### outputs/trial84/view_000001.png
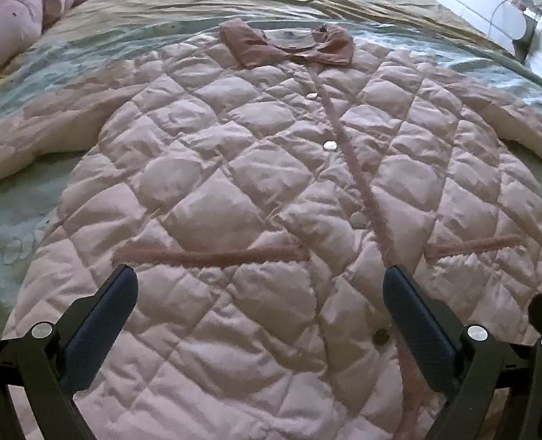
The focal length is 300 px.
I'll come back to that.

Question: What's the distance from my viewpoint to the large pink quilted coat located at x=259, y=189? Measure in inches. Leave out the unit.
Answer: 10.1

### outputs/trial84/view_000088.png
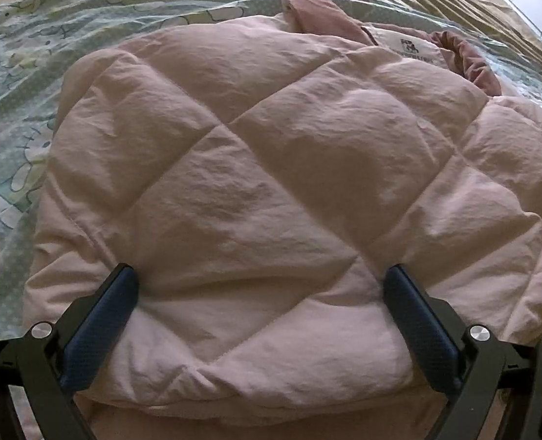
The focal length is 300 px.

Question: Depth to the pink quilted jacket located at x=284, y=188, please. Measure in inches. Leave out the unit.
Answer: 4.3

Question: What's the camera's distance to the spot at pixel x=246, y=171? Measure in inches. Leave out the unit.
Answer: 4.2

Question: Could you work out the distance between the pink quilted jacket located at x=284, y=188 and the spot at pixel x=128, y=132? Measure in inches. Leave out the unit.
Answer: 2.6

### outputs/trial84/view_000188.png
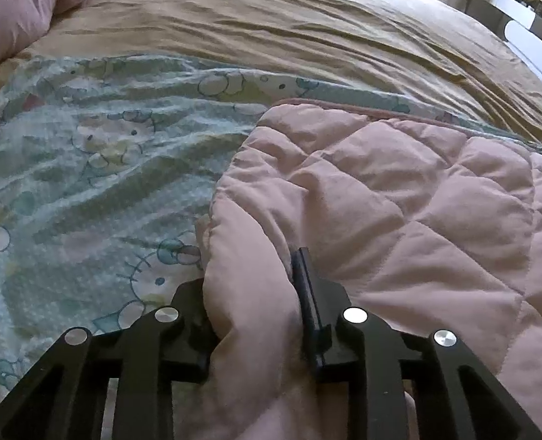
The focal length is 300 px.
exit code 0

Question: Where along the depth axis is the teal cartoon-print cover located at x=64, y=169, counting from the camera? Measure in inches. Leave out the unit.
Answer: 9.2

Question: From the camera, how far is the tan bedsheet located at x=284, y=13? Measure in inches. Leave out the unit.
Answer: 19.7

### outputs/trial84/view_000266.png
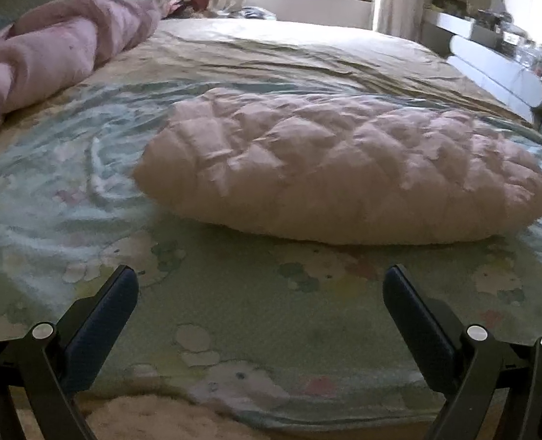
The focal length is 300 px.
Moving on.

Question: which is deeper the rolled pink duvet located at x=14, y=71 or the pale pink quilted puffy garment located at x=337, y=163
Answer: rolled pink duvet

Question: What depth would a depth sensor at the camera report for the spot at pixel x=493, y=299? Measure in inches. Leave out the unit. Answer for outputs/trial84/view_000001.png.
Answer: 8.0

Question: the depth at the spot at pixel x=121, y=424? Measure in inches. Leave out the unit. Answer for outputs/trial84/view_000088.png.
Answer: 3.6

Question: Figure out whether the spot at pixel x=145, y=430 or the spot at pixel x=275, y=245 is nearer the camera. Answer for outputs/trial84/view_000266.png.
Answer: spot at pixel x=145, y=430

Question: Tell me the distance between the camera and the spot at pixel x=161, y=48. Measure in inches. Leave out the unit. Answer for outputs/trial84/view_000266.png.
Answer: 39.3

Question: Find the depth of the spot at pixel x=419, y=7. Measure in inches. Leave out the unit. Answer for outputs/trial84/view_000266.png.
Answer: 84.0

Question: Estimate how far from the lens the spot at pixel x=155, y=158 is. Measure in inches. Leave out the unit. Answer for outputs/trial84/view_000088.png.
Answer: 4.1

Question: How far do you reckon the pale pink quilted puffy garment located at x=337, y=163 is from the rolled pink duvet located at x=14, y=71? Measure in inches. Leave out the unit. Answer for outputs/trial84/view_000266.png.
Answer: 31.9

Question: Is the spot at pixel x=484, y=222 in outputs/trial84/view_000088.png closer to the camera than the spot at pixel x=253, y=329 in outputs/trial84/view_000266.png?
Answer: yes

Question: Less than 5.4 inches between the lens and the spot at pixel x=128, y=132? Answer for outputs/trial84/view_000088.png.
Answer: yes

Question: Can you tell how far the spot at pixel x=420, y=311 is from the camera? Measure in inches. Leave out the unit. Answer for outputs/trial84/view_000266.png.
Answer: 3.4

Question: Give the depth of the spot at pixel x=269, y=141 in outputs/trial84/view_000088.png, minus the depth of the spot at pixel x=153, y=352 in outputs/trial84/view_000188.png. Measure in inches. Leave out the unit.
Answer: 1.8

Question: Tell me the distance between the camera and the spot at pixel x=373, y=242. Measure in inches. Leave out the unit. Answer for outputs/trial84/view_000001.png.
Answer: 9.3

